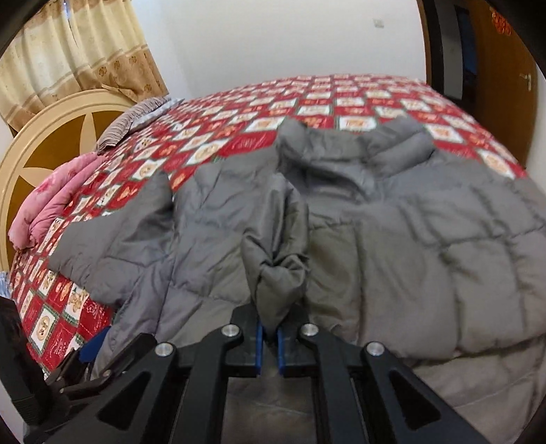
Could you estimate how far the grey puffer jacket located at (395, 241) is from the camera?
about 5.7 inches
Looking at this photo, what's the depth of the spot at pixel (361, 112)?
about 16.1 inches
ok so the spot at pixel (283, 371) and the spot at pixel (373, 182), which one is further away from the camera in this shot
the spot at pixel (373, 182)
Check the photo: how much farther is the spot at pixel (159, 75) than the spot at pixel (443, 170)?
about 48.6 inches
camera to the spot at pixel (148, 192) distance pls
about 8.3 inches
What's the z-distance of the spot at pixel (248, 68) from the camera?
about 68.2 inches
